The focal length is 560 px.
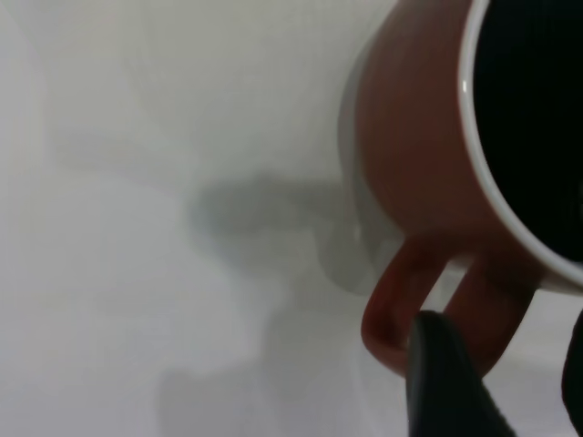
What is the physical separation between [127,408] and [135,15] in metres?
0.138

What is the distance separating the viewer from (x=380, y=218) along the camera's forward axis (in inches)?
7.94

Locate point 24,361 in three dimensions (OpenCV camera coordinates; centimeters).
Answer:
(-9.7, 4.9, 20.0)

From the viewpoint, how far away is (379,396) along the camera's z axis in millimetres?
207

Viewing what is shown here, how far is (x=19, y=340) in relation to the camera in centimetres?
19.9

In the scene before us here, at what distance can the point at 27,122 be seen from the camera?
0.629ft

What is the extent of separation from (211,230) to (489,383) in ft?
0.385

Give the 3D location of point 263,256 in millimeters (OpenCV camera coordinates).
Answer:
(-12, 11, 200)

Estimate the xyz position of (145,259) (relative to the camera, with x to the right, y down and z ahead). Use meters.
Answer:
(-0.054, 0.012, 0.198)

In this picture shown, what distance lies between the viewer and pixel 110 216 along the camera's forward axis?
19.6 centimetres

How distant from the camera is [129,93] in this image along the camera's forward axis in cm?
19.3

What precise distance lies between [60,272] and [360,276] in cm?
10.6

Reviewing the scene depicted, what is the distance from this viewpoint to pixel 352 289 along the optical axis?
0.666 feet

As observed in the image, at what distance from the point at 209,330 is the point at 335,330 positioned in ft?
0.149

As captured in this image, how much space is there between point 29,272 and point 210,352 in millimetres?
69

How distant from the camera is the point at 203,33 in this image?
192 millimetres

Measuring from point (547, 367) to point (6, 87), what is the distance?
0.708 feet

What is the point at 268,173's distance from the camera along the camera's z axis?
19.7 cm
